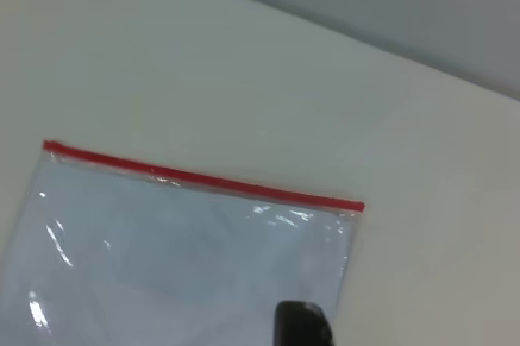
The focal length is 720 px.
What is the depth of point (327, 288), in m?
0.657
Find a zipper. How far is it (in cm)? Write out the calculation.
Position in the image: (204, 178)
Edges: (43, 147), (362, 210)
Size in the image = √((362 − 43)² + (210 − 147)²) = 325 px
Real size ≈ 32.4 cm
Depth = focal length × real size / size in the image = 720 × 32.4 / 325 = 71.8 cm
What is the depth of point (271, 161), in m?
0.715
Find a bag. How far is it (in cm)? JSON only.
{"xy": [169, 278], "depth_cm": 67.6}
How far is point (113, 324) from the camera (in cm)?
66.4
